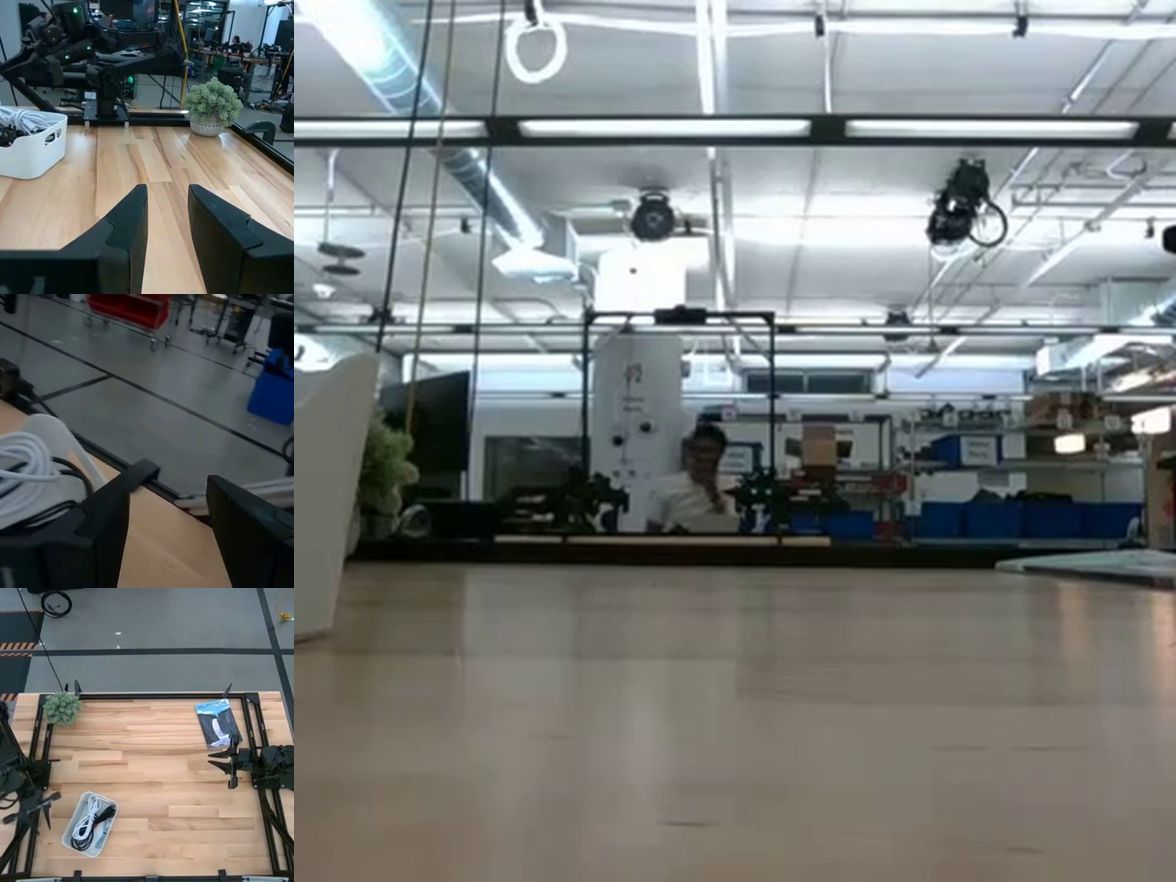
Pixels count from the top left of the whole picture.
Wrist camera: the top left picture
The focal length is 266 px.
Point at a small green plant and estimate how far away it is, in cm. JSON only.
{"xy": [213, 102], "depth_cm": 66.1}
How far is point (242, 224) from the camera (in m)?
0.071
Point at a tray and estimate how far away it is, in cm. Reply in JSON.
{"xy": [1, 151], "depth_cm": 43.2}
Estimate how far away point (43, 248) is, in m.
0.317
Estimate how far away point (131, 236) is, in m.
0.065
